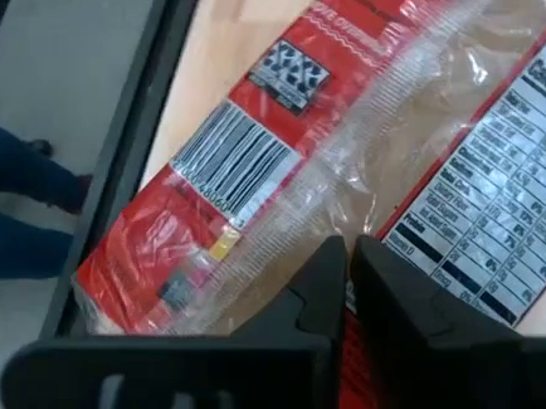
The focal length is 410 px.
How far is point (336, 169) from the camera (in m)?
0.104
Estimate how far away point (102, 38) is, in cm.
109.3
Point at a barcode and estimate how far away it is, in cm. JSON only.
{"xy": [235, 162], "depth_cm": 10.7}
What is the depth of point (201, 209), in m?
0.106
